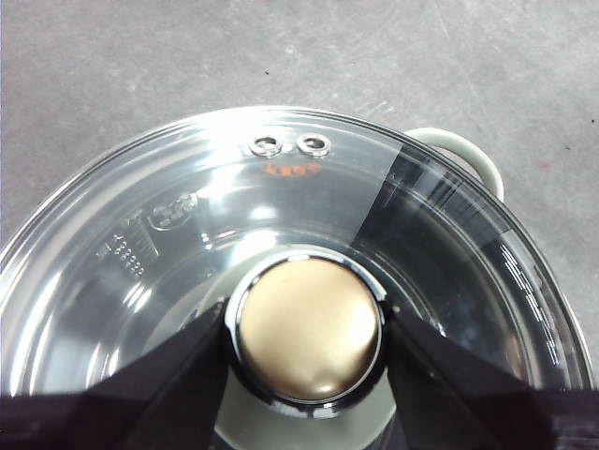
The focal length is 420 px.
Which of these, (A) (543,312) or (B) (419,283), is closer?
(A) (543,312)

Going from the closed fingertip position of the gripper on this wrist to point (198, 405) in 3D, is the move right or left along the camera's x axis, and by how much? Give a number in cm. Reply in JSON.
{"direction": "left", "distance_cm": 2.6}

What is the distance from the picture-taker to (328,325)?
10.9cm

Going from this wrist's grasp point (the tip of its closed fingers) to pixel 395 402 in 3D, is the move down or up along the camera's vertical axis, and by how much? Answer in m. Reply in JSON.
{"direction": "down", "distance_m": 0.023}

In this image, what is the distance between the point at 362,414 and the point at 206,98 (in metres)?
0.331

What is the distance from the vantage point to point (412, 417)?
10.8 cm

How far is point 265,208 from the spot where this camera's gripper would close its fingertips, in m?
0.093

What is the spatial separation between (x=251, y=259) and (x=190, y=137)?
8.6cm

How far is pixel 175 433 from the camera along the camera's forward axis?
9.1 centimetres

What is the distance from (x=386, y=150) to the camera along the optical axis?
211mm

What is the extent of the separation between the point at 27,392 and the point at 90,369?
2.8 cm

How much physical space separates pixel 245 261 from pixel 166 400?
0.063 metres

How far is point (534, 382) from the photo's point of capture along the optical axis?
0.185m

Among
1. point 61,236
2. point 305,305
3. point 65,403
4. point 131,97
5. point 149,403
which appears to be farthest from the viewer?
point 131,97

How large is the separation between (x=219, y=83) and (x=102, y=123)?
0.108m

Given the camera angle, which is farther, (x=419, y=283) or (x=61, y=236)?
(x=419, y=283)

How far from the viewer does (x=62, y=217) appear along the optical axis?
17.5cm

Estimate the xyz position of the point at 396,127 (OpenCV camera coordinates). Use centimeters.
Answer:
(8.5, -9.2, 40.0)

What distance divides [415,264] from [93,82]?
0.327m

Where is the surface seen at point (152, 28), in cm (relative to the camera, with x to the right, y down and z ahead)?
(-15.1, -19.2, 41.8)

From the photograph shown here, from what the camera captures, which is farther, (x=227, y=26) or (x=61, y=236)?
(x=227, y=26)

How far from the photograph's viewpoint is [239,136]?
0.203 m

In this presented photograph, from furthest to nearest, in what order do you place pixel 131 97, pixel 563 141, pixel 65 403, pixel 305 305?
pixel 563 141 → pixel 131 97 → pixel 305 305 → pixel 65 403

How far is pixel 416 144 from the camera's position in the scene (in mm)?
211

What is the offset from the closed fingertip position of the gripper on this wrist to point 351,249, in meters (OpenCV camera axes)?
(0.024, -0.014, 0.095)

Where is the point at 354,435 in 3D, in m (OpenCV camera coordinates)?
(0.014, 0.061, 0.125)

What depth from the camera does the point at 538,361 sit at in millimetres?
186
